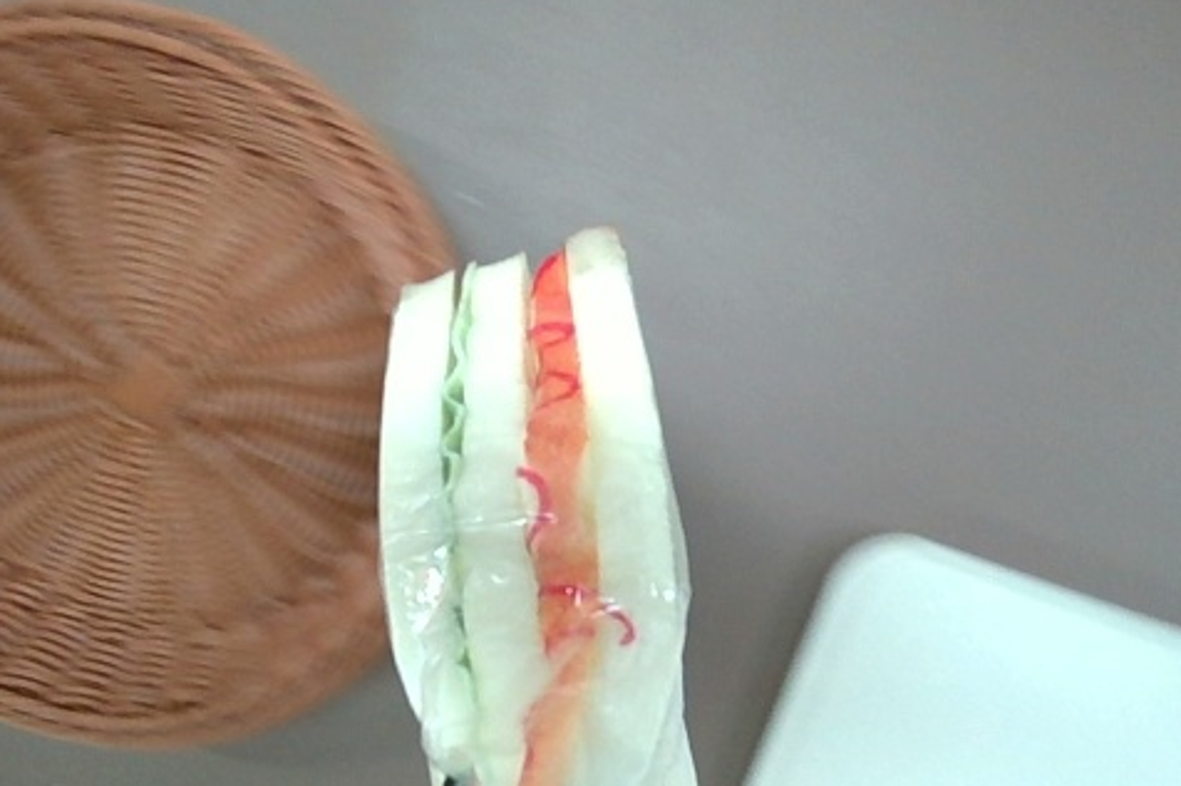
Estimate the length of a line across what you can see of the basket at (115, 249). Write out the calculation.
Physical span ≈ 28.8 cm
Edges: (131, 3), (131, 745)
Span in the image = 745 − 3 = 742 px
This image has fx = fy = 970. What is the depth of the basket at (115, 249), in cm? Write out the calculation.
Distance from the camera = focal length × physical span / span in the image = 970 × 28.8 / 742 = 37.6 cm
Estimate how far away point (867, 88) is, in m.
0.40
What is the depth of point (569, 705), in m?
0.14
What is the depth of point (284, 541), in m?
0.42
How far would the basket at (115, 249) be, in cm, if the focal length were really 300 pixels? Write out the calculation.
Distance from the camera = focal length × physical span / span in the image = 300 × 28.8 / 742 = 11.6 cm
